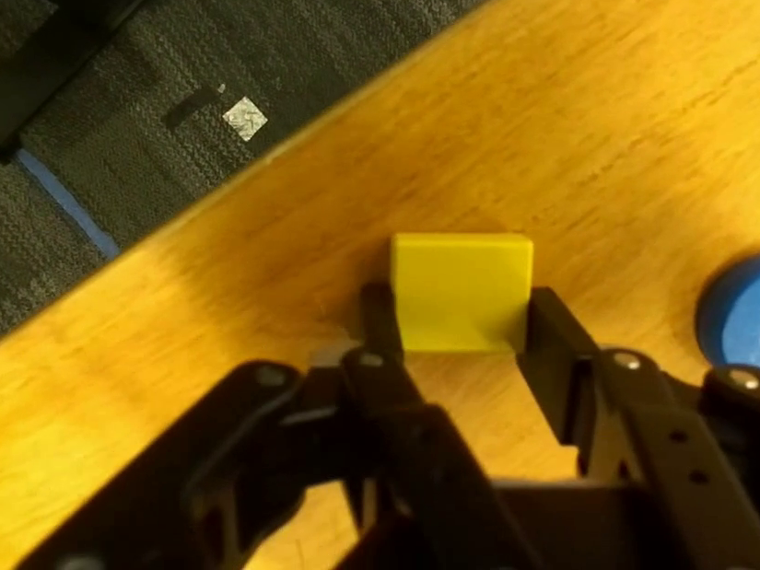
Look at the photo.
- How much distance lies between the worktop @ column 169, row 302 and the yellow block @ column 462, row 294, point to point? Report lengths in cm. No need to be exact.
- 7 centimetres
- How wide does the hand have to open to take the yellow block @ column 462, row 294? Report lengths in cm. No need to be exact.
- 3 centimetres
